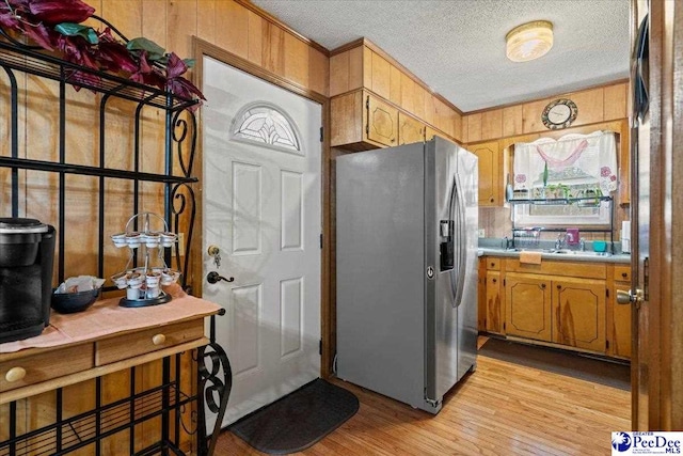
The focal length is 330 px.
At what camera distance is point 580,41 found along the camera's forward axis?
2338 mm

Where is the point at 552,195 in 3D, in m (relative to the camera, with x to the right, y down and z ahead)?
(2.21, -0.34, 3.48)

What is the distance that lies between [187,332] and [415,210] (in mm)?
1434

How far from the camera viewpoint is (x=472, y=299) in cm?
257

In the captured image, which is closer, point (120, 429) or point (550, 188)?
point (120, 429)

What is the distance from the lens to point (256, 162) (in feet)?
6.74

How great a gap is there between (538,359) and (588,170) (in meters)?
1.91

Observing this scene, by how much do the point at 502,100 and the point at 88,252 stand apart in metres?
3.77

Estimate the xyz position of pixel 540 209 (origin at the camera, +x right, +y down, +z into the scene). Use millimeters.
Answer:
(2175, -198, 3625)

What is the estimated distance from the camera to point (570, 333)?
2943mm

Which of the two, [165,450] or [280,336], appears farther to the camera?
[280,336]

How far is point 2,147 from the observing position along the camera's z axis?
1.20 m

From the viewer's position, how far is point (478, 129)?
3838 millimetres

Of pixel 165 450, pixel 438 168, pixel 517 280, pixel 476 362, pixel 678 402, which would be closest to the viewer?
pixel 678 402

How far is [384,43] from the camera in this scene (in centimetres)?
238

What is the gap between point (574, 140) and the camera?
11.0 feet

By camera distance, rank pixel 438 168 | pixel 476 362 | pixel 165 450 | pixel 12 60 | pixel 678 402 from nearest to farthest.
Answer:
1. pixel 678 402
2. pixel 12 60
3. pixel 165 450
4. pixel 438 168
5. pixel 476 362

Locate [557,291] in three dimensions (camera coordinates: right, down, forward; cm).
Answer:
(195, 57, 300)

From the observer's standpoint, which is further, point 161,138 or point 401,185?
point 401,185

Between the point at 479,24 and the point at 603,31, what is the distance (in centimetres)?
86

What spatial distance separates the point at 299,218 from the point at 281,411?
1242 millimetres

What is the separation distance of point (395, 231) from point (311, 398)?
125cm

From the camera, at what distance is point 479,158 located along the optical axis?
3.83 m
